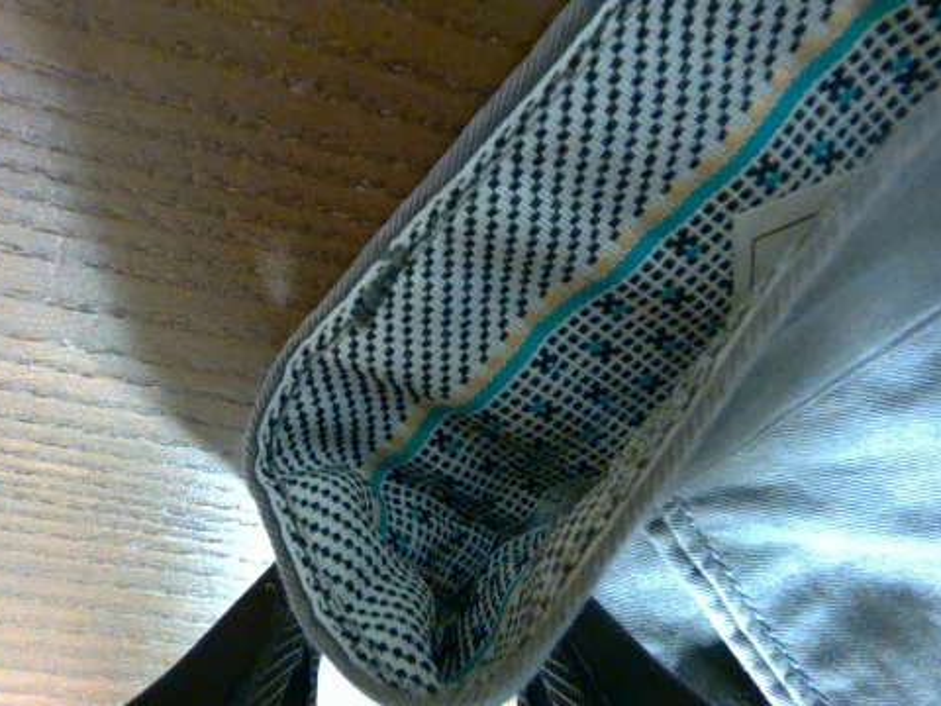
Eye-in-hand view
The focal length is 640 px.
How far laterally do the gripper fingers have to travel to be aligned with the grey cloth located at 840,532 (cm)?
Just about 6.3 cm right.

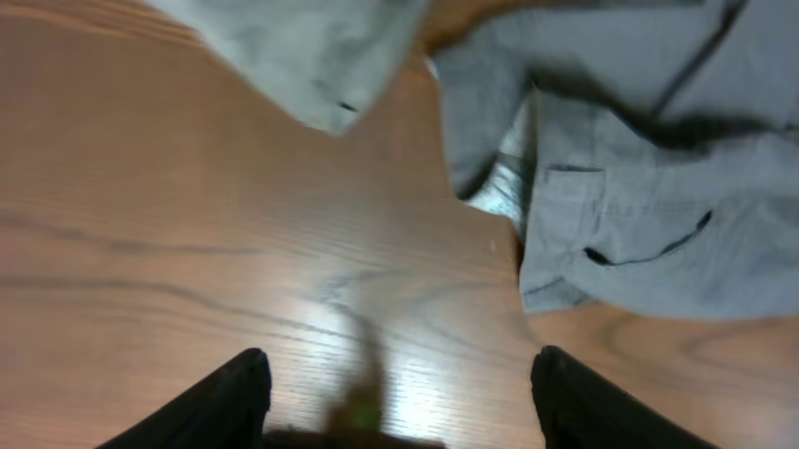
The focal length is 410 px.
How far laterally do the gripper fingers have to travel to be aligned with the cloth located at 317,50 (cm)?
Just about 6.9 cm left.

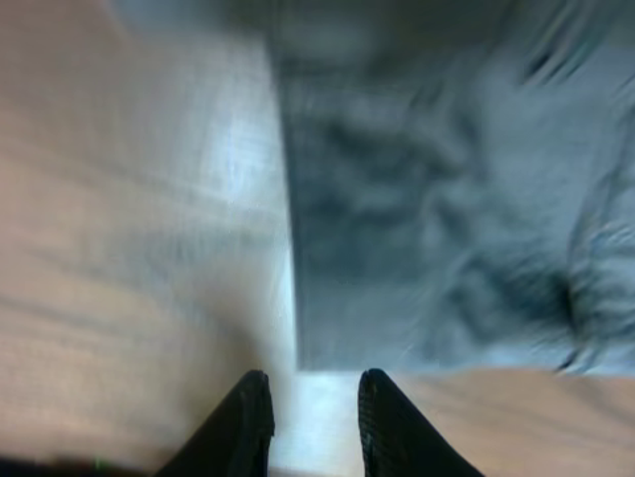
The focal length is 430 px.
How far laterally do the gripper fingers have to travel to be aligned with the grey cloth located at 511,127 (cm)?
Just about 6.4 cm right.

